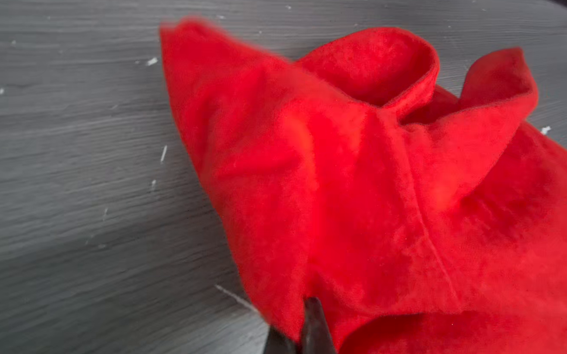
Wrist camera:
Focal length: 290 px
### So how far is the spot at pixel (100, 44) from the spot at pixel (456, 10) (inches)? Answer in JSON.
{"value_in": 15.0}

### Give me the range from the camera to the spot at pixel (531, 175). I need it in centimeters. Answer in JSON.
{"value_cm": 12.9}

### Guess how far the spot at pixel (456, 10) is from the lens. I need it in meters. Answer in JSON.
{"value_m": 0.333}

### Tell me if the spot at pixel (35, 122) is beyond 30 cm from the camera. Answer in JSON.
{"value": false}

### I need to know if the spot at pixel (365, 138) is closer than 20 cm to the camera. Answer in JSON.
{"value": true}

